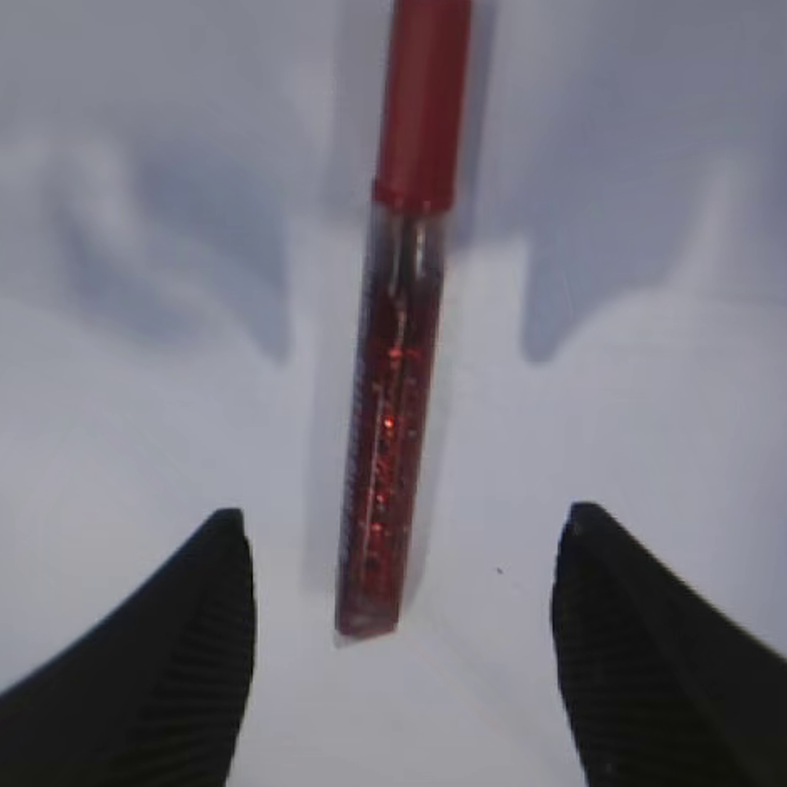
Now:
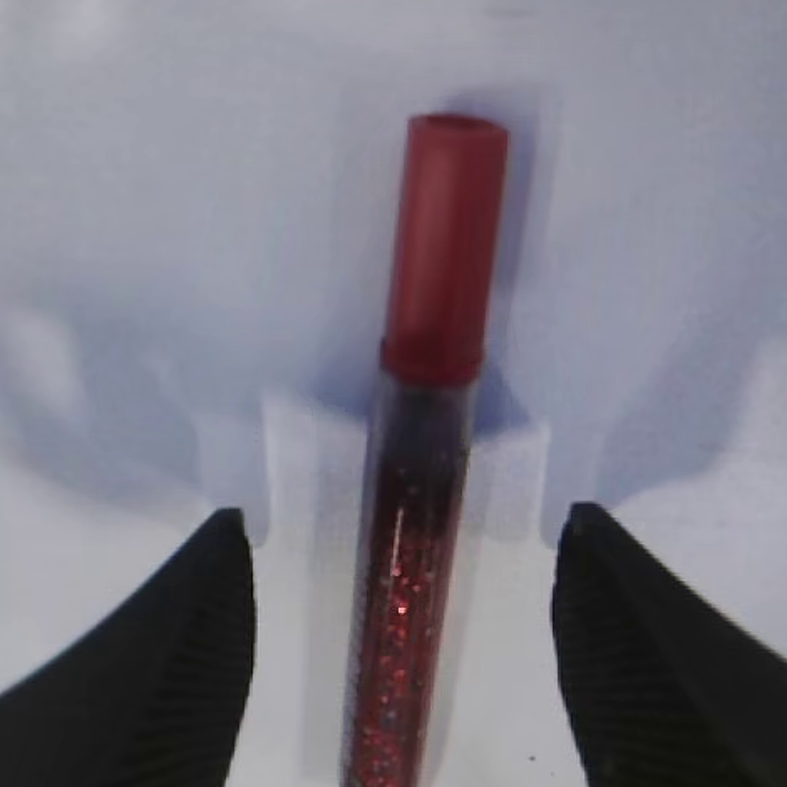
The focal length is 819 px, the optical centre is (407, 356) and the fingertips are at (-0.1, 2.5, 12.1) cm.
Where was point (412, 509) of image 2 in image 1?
[399, 320]
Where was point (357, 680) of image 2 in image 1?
[353, 481]
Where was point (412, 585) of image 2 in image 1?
[398, 391]
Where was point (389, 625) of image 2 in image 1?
[379, 427]
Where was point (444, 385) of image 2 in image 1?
[425, 214]
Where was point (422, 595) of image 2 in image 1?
[407, 399]
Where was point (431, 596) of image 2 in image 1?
[414, 400]
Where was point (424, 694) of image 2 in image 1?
[409, 490]
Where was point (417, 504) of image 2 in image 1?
[403, 318]
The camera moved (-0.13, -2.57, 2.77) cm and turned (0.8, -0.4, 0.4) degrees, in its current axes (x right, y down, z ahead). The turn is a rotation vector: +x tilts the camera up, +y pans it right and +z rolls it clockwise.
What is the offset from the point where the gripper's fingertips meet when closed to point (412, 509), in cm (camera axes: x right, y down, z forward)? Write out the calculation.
Match in image 1: (399, 320)
Lens distortion: small
Corrected for the turn = (399, 320) rotated by (-0.8, 0.4, -0.4) degrees = (405, 331)
Parallax in y = 331 - 509 = -178 px
Pixels from centre = 331 - 356 = -25 px
Depth = (focal length * move down - pixels from centre * move ahead) / parallax = (819 * (-2.57) - (-25) * 2.77) / (-178) = (-2104.83 - (-69.25)) / (-178) = -2035.58 / (-178) = 11.4 cm
Right of the camera = (x - centre x) * depth / focal length = (412 - 407) * 11.4 / 819 = 0.1 cm
Down from the camera = (y - centre y) * depth / focal length = (509 - 356) * 11.4 / 819 = 2.1 cm
From the fingertips = (right, down, depth) - fingertips = (0.1, 2.1, 11.4) - (-0.1, 2.5, 12.1) = (0.2, -0.4, -0.7) cm
If I closed now, would that point be between the fingertips? yes
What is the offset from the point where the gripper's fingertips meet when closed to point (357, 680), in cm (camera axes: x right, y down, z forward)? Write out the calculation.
Match in image 1: (353, 481)
Lens distortion: small
Corrected for the turn = (353, 481) rotated by (-0.8, 0.4, -0.4) degrees = (360, 493)
Parallax in y = 493 - 680 = -187 px
Pixels from centre = 493 - 356 = 137 px
Depth = (focal length * move down - pixels from centre * move ahead) / parallax = (819 * (-2.57) - 137 * 2.77) / (-187) = (-2104.83 - 379.49) / (-187) = -2484.32 / (-187) = 13.3 cm
Right of the camera = (x - centre x) * depth / focal length = (357 - 407) * 13.3 / 819 = -0.8 cm
Down from the camera = (y - centre y) * depth / focal length = (680 - 356) * 13.3 / 819 = 5.3 cm
From the fingertips = (right, down, depth) - fingertips = (-0.8, 5.3, 13.3) - (-0.1, 2.5, 12.1) = (-0.7, 2.8, 1.2) cm
If I closed now, would that point be between the fingertips? no
